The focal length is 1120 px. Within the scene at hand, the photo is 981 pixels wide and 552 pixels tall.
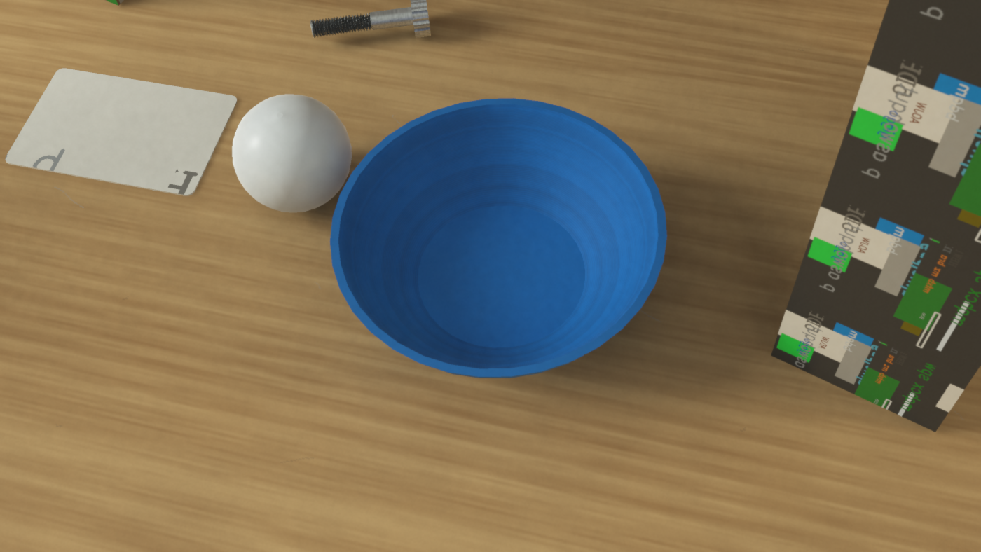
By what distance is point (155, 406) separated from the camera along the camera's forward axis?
1.337ft

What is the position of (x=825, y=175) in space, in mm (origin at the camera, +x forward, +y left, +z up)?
(446, -133, 40)

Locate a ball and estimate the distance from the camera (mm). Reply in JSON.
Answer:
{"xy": [291, 153], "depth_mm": 415}

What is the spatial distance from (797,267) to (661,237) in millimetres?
65

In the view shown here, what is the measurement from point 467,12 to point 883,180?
24.9 centimetres

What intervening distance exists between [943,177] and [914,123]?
0.75 inches

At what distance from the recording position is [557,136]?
1.410 ft

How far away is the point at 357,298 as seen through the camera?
38.8 centimetres

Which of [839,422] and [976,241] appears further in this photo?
[839,422]

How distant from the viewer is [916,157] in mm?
291

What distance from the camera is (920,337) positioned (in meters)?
0.349

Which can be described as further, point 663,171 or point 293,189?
point 663,171

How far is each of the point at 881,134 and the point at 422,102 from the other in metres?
0.230

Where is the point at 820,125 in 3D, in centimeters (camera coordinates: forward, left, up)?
(45.9, -13.5, 6.1)

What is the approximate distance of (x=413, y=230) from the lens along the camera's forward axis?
1.416 ft

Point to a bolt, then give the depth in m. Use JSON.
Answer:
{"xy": [378, 21], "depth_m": 0.487}

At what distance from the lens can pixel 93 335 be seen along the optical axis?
0.425m

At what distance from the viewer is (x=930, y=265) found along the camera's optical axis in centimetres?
32.0

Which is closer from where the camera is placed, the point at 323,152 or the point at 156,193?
the point at 323,152
